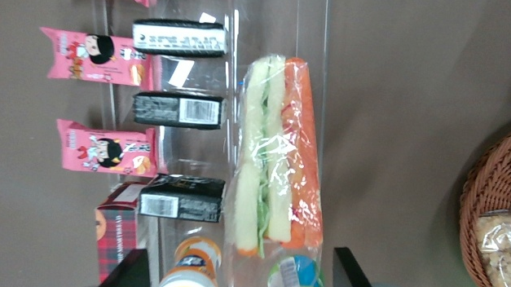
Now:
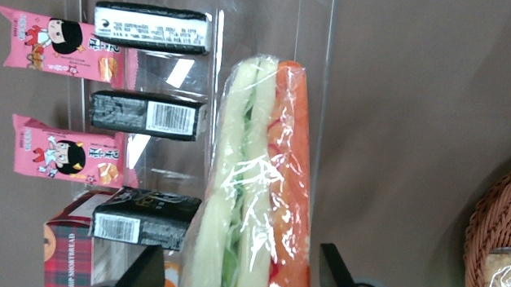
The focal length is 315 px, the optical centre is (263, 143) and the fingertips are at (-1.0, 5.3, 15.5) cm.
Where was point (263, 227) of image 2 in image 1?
[285, 185]
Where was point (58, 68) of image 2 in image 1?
[95, 76]
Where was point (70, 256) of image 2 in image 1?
[118, 235]
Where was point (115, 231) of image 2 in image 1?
[158, 208]
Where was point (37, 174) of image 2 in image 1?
[82, 168]
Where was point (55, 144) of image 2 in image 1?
[95, 142]
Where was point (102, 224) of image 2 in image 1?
[147, 203]
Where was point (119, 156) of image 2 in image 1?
[151, 149]
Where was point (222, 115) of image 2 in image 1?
[245, 105]
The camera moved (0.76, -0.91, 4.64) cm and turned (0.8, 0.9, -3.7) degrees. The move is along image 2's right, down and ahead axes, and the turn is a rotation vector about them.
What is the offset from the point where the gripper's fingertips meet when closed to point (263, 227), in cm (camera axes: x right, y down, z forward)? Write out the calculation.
In image 1: (285, 185)
Lens distortion: small
Without the rotation = (285, 185) rotated by (-0.8, -0.9, 3.7) degrees = (277, 191)
Shift in y = 191 - 227 = -36 px
Pixels from centre = 191 - 143 = 48 px
Depth = (focal length * move down - pixels from centre * move ahead) / shift = (315 * (-0.91) - 48 * 4.64) / (-36) = (-286.65 - 222.72) / (-36) = -509.37 / (-36) = 14.1 cm
Right of the camera = (x - centre x) * depth / focal length = (263 - 263) * 14.1 / 315 = 0.0 cm
Down from the camera = (y - centre y) * depth / focal length = (227 - 143) * 14.1 / 315 = 3.8 cm
From the fingertips = (right, down, depth) - fingertips = (0.0, 3.8, 14.1) - (-1.0, 5.3, 15.5) = (1.0, -1.5, -1.4) cm
Between the fingers? maybe
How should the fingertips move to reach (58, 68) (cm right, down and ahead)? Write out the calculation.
In image 1: (95, 76)
Lens distortion: small
Without the rotation = (95, 76) rotated by (-0.8, -0.9, 3.7) degrees = (94, 69)
Shift in x = 94 - 58 = 36 px
Pixels from centre = 94 - 263 = -169 px
Depth = (focal length * move right - pixels from centre * move ahead) / shift = (315 * 0.76 - (-169) * 4.64) / 36 = (239.4 - (-784.16)) / 36 = 1023.56 / 36 = 28.4 cm
Right of the camera ~ -18.8 cm
Down from the camera ~ -6.8 cm
From the fingertips = (right, down, depth) - fingertips = (-18.8, -6.8, 28.4) - (-1.0, 5.3, 15.5) = (-17.8, -12.1, 12.9) cm
Between the fingers? no
